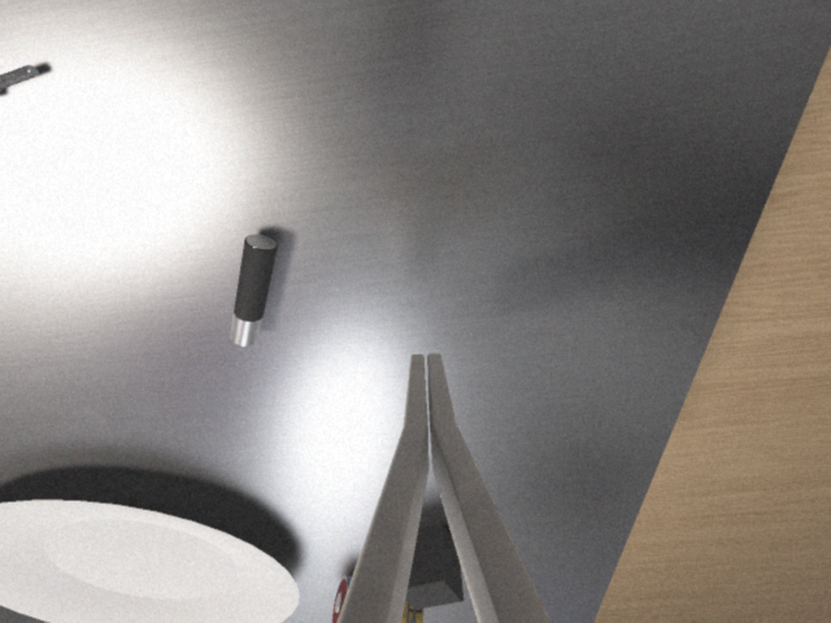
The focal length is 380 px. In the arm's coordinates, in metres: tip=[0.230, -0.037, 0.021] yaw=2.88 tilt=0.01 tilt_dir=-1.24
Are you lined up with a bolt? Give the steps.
Bolt: pixel (17, 75)
Going straight down, the gripper lands at: (422, 307)
Gap right in the image ≈ -0.106 m
Gap up in the image ≈ 0.082 m
Image right, in the arm's axes = (cos(yaw), sin(yaw)) = (cos(2.88), sin(2.88)) = (-0.966, 0.259)
Image up, in the arm's axes = (-sin(yaw), cos(yaw)) = (-0.259, -0.966)
Move = gap right × image right + gap up × image up = -0.106 × (-0.966, 0.259) + 0.082 × (-0.259, -0.966) = (0.081, -0.107) m
New position = tip + move = (0.230, -0.037) + (0.081, -0.107) = (0.311, -0.144) m
Length of the move = √(0.081² + (-0.107)²) = 0.134 m
Lined up (within 0.02 m)? 0.134 ≥ 0.02, so no
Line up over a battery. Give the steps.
Battery: pixel (252, 288)
Going straight down, the gripper lands at: (422, 307)
Gap right in the image ≈ -0.059 m
Gap up in the image ≈ 0.017 m
Image right, in the arm's axes = (cos(yaw), sin(yaw)) = (cos(2.88), sin(2.88)) = (-0.966, 0.259)
Image up, in the arm's axes = (-sin(yaw), cos(yaw)) = (-0.259, -0.966)
Move = gap right × image right + gap up × image up = -0.059 × (-0.966, 0.259) + 0.017 × (-0.259, -0.966) = (0.053, -0.032) m
New position = tip + move = (0.230, -0.037) + (0.053, -0.032) = (0.283, -0.069) m
Length of the move = √(0.053² + (-0.032)²) = 0.062 m
Lined up to begin with (within 0.02 m)? 0.062 ≥ 0.02, so no
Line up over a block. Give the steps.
Block: pixel (434, 570)
Going straight down, the gripper lands at: (422, 307)
Gap right in the image ≈ 0.002 m
Gap up in the image ≈ -0.171 m
Image right, in the arm's axes = (cos(yaw), sin(yaw)) = (cos(2.88), sin(2.88)) = (-0.966, 0.259)
Image up, in the arm's axes = (-sin(yaw), cos(yaw)) = (-0.259, -0.966)
Move = gap right × image right + gap up × image up = 0.002 × (-0.966, 0.259) + (-0.171) × (-0.259, -0.966) = (0.042, 0.166) m
New position = tip + move = (0.230, -0.037) + (0.042, 0.166) = (0.272, 0.129) m
Length of the move = √(0.042² + 0.166²) = 0.171 m
Lined up to begin with (within 0.02 m)? 0.171 ≥ 0.02, so no
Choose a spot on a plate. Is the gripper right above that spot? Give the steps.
Plate: pixel (133, 567)
Going straight down, the gripper lands at: (422, 307)
Gap right in the image ≈ -0.211 m
Gap up in the image ≈ -0.211 m
Image right, in the arm's axes = (cos(yaw), sin(yaw)) = (cos(2.88), sin(2.88)) = (-0.966, 0.259)
Image up, in the arm's axes = (-sin(yaw), cos(yaw)) = (-0.259, -0.966)
Move = gap right × image right + gap up × image up = -0.211 × (-0.966, 0.259) + (-0.211) × (-0.259, -0.966) = (0.258, 0.149) m
New position = tip + move = (0.230, -0.037) + (0.258, 0.149) = (0.488, 0.112) m
Length of the move = √(0.258² + 0.149²) = 0.298 m
Lined up (within 0.02 m)? 0.298 ≥ 0.02, so no
